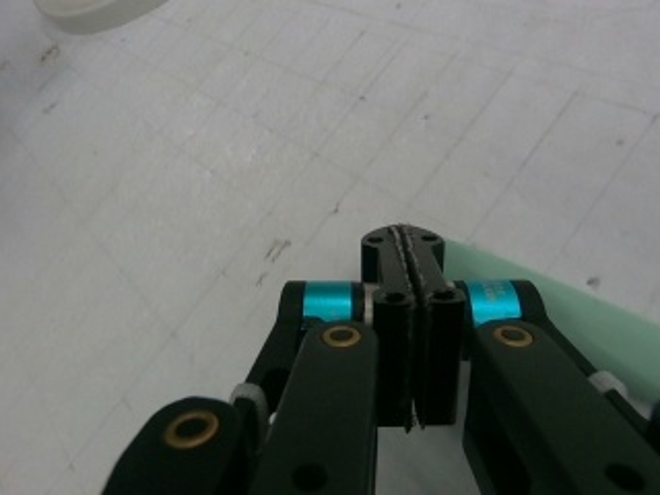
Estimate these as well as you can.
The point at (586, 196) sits 9.9cm from the camera.
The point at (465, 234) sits 10.9cm from the camera.
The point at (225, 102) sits 17.6cm from the camera.
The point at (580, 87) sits 11.1cm from the camera.
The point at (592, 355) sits 8.7cm from the camera.
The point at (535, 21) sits 12.5cm from the camera.
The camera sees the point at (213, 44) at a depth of 19.7cm.
